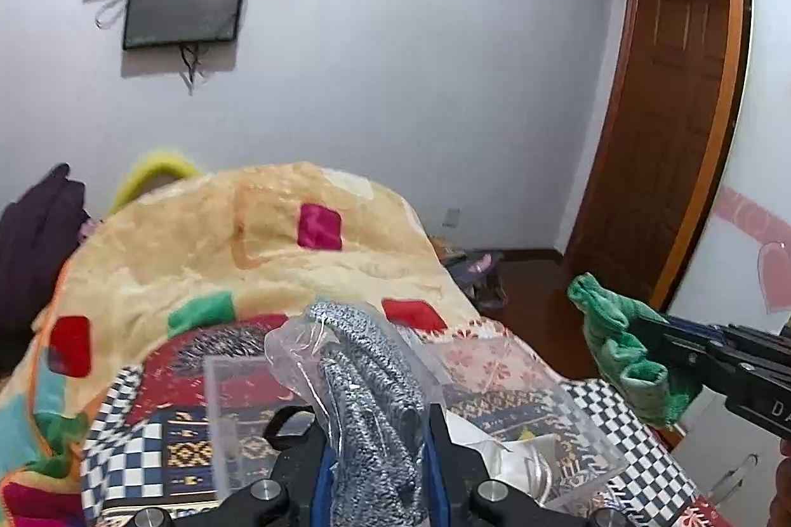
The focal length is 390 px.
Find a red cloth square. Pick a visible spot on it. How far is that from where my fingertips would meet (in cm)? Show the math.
Where the fingertips would meet: at (380, 419), depth: about 13.1 cm
Red cloth square: at (319, 230), depth: about 67.3 cm
Ahead = object depth - fingertip depth = 67.3 - 13.1 = 54.2 cm
Right of the fingertips: about -11.0 cm
Down from the fingertips: about -19.0 cm
Total distance = sqrt(ahead^2 + right^2 + down^2) = sqrt(54.2^2 + (-11.0)^2 + (-19.0)^2) = 58.5 cm
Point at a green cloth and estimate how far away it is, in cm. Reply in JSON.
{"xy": [206, 311], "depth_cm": 48.0}
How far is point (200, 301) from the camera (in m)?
0.497
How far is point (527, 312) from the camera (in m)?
1.721
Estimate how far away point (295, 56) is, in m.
1.145
